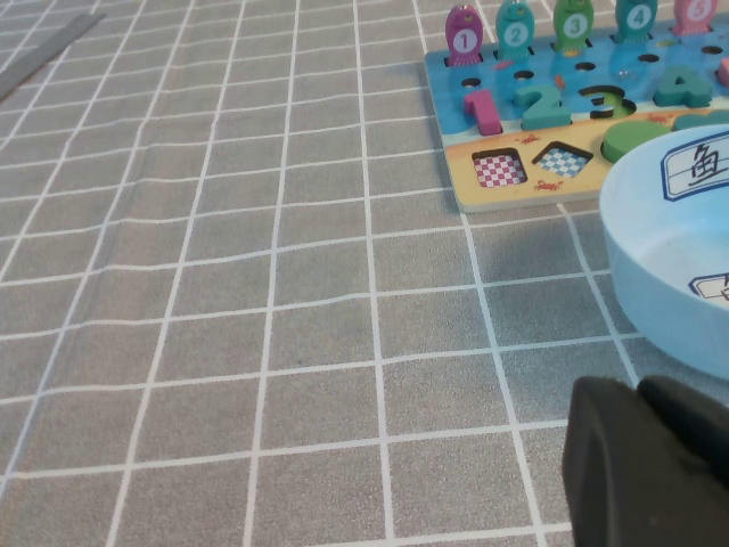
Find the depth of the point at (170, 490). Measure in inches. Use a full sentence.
The point at (170, 490) appears at a camera distance of 10.6 inches.
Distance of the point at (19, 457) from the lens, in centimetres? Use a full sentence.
Looking through the camera, the point at (19, 457) is about 29.4 centimetres away.
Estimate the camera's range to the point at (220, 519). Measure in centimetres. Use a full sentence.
The range from the camera to the point at (220, 519) is 25.8 centimetres.
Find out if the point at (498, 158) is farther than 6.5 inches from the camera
yep
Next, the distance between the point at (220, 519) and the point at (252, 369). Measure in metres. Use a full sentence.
The distance of the point at (220, 519) from the point at (252, 369) is about 0.073 metres.
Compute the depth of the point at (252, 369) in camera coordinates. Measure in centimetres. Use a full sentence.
In camera coordinates, the point at (252, 369) has a depth of 31.3 centimetres.
